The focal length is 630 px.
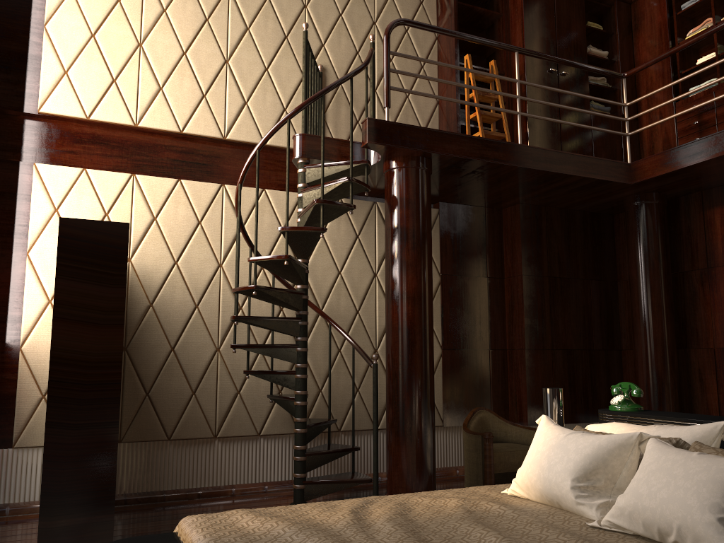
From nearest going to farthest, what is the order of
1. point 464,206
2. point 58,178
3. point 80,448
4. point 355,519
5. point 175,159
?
point 355,519 < point 80,448 < point 58,178 < point 175,159 < point 464,206

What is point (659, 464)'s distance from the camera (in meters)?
1.82

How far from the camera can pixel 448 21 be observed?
17.3 feet

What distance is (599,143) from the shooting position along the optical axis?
18.0 ft

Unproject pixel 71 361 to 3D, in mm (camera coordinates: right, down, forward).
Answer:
(-1311, 407, 2833)

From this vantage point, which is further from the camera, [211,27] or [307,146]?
[211,27]

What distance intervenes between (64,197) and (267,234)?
1.35 metres

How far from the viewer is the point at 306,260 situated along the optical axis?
4.04m

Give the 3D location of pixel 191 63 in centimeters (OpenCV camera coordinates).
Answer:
(-123, -149, 450)

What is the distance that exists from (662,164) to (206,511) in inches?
151

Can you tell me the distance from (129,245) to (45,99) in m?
1.08

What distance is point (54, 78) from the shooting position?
410 centimetres

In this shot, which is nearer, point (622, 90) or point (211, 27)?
point (211, 27)

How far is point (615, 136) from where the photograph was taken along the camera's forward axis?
219 inches

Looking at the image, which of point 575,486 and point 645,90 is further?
point 645,90

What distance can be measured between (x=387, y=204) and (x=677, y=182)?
2.27m

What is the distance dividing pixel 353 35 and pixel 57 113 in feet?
7.67

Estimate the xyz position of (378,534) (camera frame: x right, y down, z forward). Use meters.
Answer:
(0.05, 0.78, 1.85)

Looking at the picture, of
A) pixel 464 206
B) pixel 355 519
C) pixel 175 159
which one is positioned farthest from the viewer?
pixel 464 206

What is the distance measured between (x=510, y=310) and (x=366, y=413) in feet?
5.06

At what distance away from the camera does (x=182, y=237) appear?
431cm

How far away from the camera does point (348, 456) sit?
463 centimetres

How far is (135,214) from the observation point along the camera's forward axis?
165 inches
